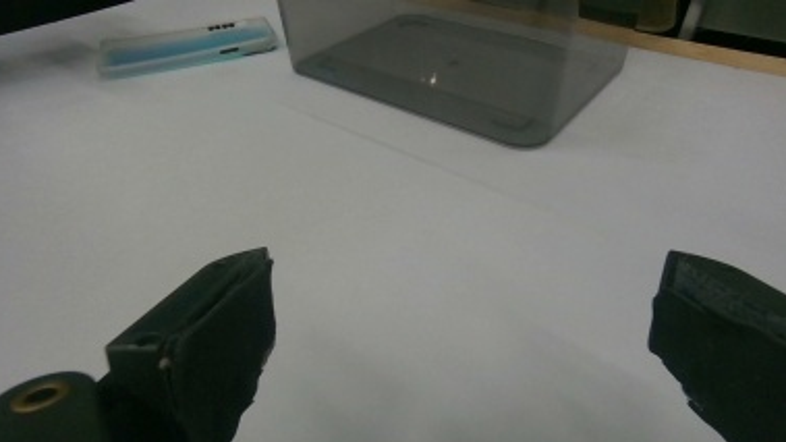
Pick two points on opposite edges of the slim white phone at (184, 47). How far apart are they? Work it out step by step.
Actual size ≈ 15.0 cm
Opposite edges: (99, 61), (275, 34)
Apparent size = √((275 - 99)² + (61 - 34)²) = 178 px
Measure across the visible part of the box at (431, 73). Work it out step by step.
Actual size ≈ 23.9 cm
Opposite edges: (299, 73), (616, 73)
Apparent size = 616 - 299 = 317 px
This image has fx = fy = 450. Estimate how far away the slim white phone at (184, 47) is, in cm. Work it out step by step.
Depth = focal length × actual size / apparent size = 450 × 15.0 / 178 = 37.9 cm
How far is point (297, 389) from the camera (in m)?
0.167
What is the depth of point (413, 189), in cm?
24.8
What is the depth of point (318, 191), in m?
0.250
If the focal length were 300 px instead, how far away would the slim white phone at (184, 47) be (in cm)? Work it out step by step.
Depth = focal length × actual size / apparent size = 300 × 15.0 / 178 = 25.3 cm
